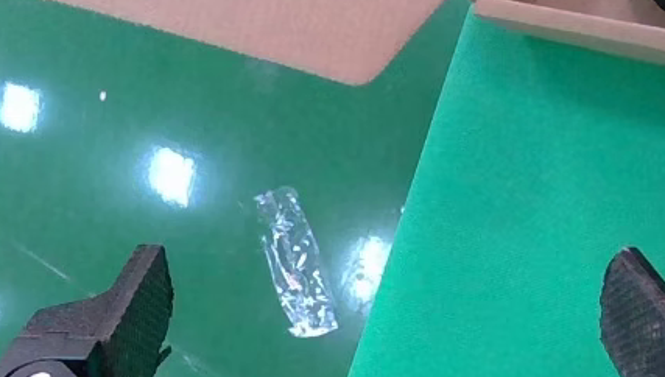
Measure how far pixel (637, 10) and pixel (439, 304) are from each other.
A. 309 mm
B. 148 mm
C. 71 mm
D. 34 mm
B
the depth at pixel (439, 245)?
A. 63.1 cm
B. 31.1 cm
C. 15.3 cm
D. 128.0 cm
B
